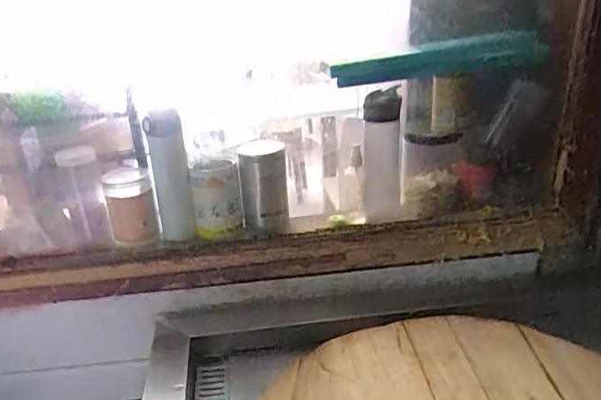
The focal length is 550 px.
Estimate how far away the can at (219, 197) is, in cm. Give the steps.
Edge pixels: (211, 156), (221, 237)
True size ≈ 14.6 cm
Size in pixels = √((221 - 211)² + (237 - 156)²) = 82 px
Depth = focal length × true size / size in pixels = 550 × 14.6 / 82 = 97.9 cm
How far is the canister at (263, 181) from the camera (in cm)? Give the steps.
Edge pixels: (260, 139), (266, 234)
True size ≈ 16.8 cm
Size in pixels = √((266 - 260)² + (234 - 139)²) = 95 px
Depth = focal length × true size / size in pixels = 550 × 16.8 / 95 = 97.3 cm
